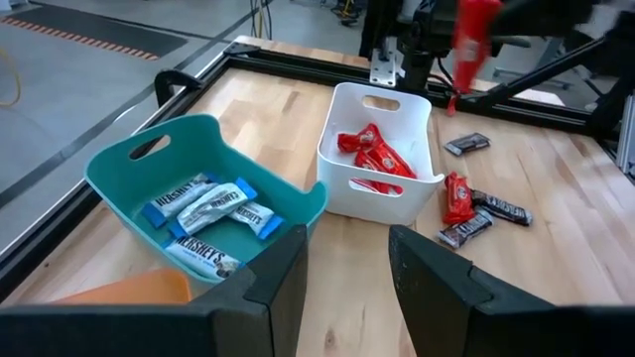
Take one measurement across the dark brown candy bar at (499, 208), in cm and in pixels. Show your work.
True size: about 7.7 cm
Opposite edges: (472, 197), (531, 221)
Apparent size = sqrt((531 - 472)^2 + (221 - 197)^2) = 64 px
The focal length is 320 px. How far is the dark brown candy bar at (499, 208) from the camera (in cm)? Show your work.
Distance from the camera = focal length * true size / apparent size = 320 * 7.7 / 64 = 38.5 cm
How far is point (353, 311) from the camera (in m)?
0.299
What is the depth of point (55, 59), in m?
2.290
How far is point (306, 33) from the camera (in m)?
3.234
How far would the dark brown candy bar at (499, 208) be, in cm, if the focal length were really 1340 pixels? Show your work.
Distance from the camera = focal length * true size / apparent size = 1340 * 7.7 / 64 = 161.2 cm
